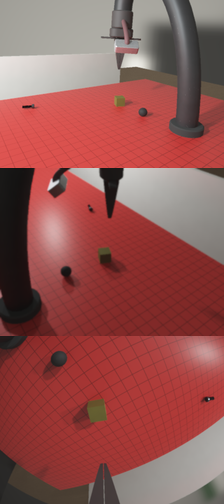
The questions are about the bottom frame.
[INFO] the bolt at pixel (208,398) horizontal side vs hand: right
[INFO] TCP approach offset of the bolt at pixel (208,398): 12 cm
